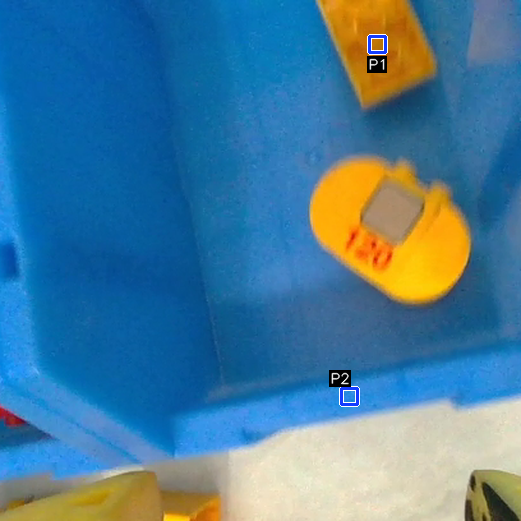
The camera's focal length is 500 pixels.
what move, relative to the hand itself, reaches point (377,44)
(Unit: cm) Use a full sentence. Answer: To touch point (377,44), the robot must shift its gripper 2.8 centimeters to the right, 7.9 centimeters up and 16.6 centimeters forward.
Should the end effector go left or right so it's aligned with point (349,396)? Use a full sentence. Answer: To grasp point (349,396), the jaws have to slide right.
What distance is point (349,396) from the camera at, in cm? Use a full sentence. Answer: The picture puts point (349,396) at a depth of 16.3 centimeters.
